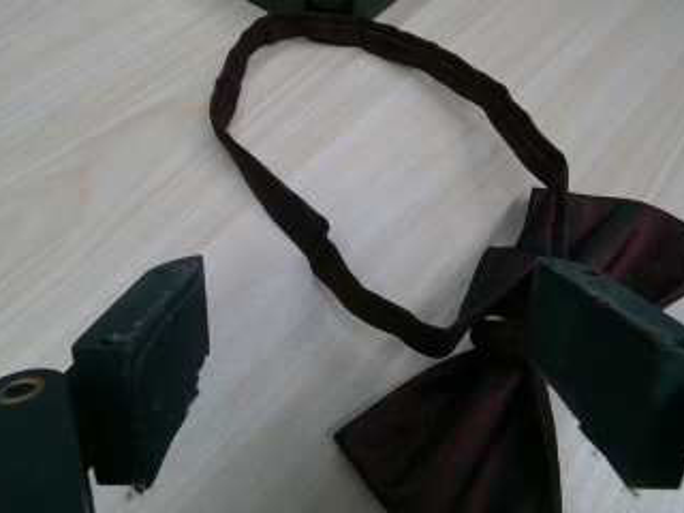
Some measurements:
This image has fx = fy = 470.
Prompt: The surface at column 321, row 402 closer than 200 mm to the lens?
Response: yes

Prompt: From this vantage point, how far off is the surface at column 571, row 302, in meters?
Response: 0.082 m

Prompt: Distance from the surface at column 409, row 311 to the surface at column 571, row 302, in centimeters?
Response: 7.2 cm

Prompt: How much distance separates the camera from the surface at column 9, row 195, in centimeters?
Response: 17.3 cm

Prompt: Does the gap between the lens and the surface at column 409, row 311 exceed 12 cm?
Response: yes

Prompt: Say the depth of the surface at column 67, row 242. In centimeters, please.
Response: 16.3 cm

